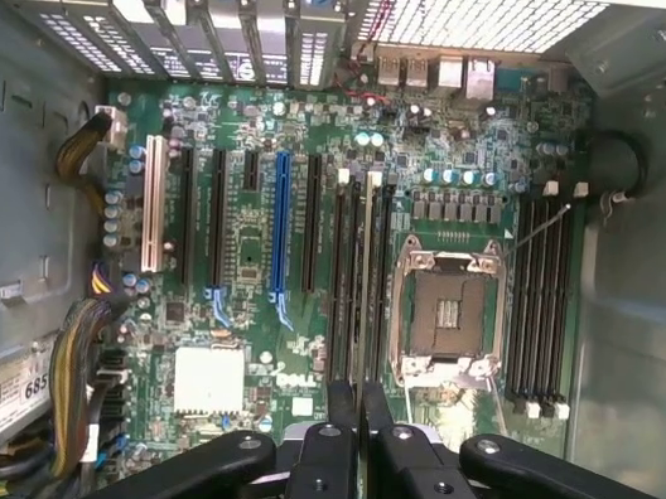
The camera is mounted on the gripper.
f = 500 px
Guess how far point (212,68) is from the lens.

The depth is 29.6 centimeters.

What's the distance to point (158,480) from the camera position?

8.7 centimeters from the camera.

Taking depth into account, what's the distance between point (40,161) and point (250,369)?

They're about 17.6 centimeters apart.

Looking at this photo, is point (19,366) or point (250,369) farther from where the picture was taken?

Point (250,369) is more distant.

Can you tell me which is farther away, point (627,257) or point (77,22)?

It's point (627,257).

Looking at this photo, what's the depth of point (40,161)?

25.0 centimeters from the camera.

